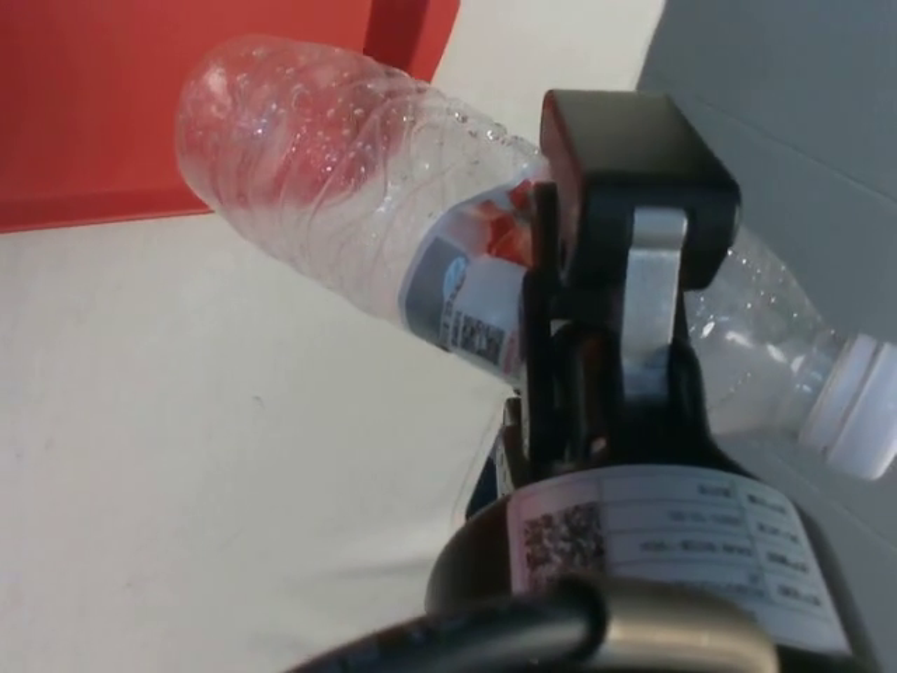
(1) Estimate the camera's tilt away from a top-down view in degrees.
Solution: 55°
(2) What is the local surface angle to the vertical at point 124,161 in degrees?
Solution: 89°
